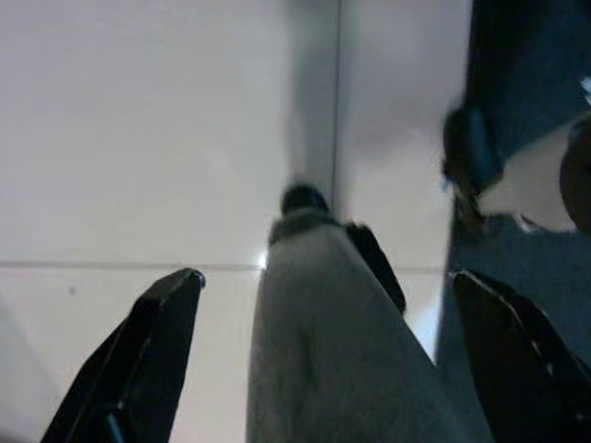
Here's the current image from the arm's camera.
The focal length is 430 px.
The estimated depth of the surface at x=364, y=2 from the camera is 0.558 m.
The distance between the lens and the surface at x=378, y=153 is 0.591 m.
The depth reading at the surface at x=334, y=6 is 0.564 m.
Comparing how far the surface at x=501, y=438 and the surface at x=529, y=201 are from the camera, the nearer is the surface at x=501, y=438.
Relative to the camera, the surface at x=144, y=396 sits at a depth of 0.074 m.
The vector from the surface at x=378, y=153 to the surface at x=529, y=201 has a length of 0.225 m.
